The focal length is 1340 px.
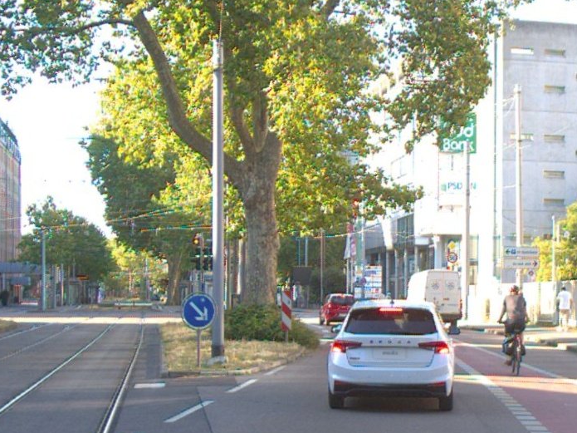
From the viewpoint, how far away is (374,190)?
48.4 metres

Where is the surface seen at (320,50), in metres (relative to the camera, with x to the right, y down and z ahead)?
(0.71, -3.44, 29.51)

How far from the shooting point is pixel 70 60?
3975 centimetres

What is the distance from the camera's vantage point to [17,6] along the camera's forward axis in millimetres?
36198

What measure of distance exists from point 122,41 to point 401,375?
28.8 metres

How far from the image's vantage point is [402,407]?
18296 mm

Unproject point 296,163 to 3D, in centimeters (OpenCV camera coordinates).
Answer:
(31, -173, 4639)

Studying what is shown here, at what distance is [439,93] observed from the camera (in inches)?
1253

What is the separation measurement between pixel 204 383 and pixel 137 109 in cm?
3525

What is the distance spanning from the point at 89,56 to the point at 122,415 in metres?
24.3

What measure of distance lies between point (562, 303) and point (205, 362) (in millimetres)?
30522

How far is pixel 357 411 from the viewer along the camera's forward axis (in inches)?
694

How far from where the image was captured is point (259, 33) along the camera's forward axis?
3108 cm

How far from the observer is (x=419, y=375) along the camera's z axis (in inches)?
678

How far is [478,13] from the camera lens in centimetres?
3540

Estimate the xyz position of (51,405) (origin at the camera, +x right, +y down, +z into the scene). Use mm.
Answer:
(-3276, 2502, 18631)
